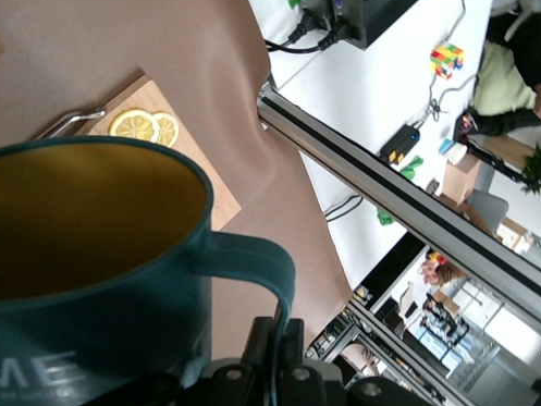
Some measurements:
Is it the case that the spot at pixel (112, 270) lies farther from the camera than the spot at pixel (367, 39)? no
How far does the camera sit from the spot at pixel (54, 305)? The depth is 9.2 centimetres.
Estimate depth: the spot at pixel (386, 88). That's 93.4 centimetres.
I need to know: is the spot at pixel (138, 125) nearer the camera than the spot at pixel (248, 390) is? no
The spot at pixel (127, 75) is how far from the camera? 48.4 centimetres, roughly.
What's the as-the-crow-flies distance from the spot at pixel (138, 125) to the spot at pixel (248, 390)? I get 44.4 centimetres.
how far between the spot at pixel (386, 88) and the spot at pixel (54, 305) It's about 94.0 centimetres.
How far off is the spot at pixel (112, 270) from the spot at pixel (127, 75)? Around 37.2 centimetres.
